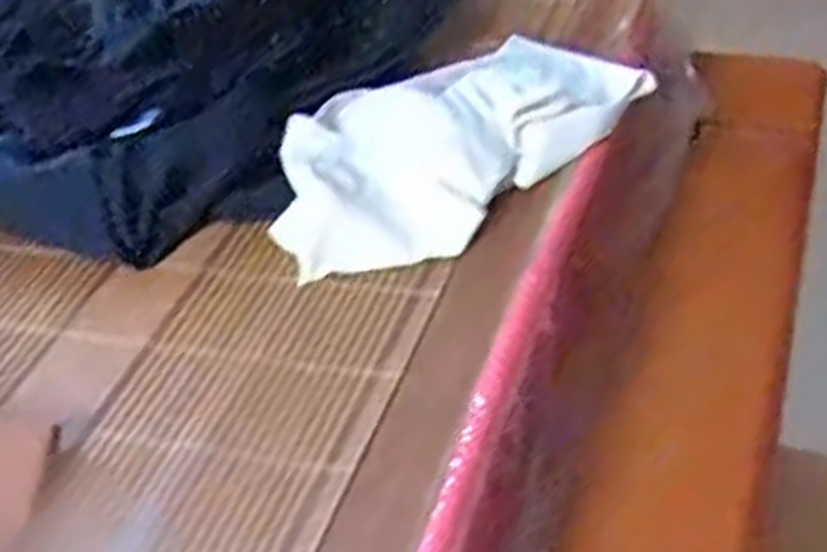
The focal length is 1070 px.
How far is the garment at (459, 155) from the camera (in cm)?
66.8
